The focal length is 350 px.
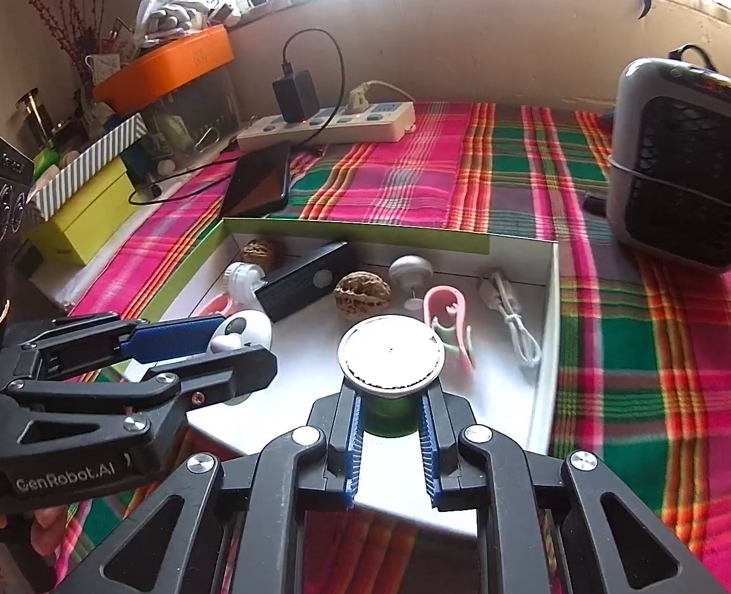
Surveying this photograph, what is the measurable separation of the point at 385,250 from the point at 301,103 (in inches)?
12.04

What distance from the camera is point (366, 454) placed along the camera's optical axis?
0.499ft

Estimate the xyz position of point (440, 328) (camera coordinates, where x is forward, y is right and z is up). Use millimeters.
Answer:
(173, 38, -16)

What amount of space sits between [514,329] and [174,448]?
0.674 ft

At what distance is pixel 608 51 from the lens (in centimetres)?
29.3

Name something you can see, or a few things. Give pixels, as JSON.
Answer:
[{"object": "plaid cloth", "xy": [698, 354]}, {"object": "grey fan heater", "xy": [692, 157]}]

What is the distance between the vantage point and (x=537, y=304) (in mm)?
181

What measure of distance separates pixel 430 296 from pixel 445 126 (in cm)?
29.1

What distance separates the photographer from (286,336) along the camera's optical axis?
21.0 centimetres

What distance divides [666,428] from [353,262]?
20.7cm

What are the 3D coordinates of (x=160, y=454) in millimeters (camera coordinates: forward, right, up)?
(77, -58, -44)

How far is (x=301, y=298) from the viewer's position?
216 millimetres

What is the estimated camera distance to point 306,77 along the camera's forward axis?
1.299ft

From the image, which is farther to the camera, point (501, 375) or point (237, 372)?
point (501, 375)

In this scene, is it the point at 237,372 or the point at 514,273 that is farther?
the point at 514,273

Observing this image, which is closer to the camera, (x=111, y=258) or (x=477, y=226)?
(x=477, y=226)

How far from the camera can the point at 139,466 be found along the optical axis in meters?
0.071

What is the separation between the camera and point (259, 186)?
1.120ft
